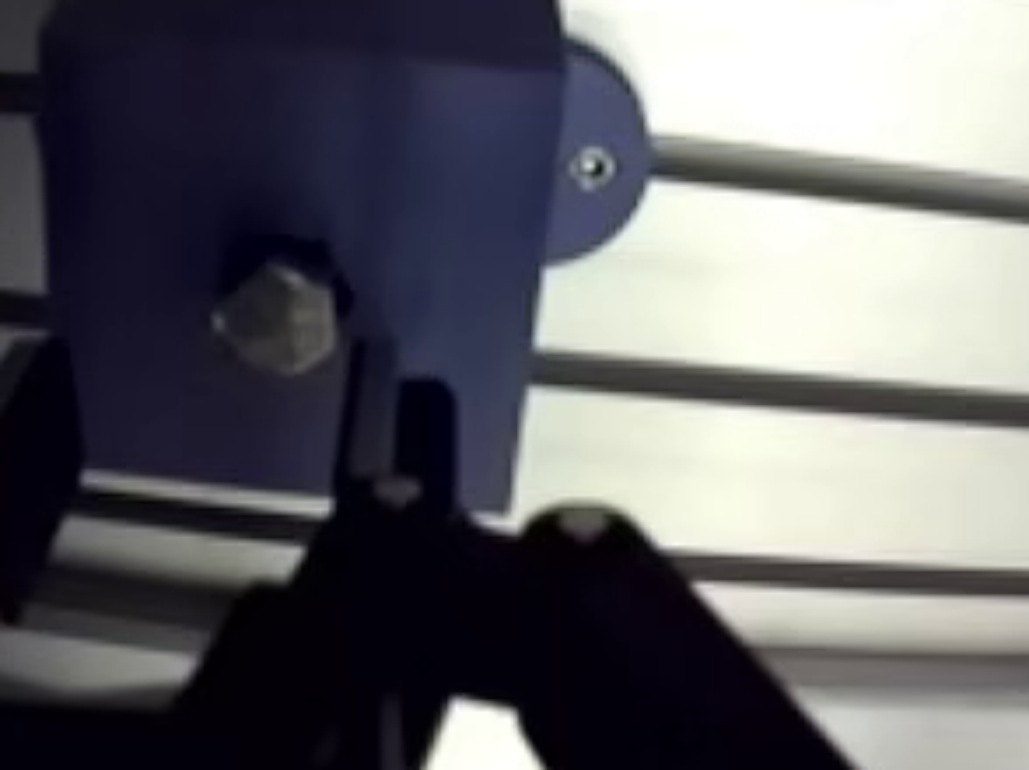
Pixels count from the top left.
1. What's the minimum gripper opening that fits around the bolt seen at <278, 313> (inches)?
0.7in.
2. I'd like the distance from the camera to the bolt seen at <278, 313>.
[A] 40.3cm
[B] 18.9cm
B
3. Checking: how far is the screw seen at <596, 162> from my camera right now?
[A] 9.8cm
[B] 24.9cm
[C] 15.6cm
B
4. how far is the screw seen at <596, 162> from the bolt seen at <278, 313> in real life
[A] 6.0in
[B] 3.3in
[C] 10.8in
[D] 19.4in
B
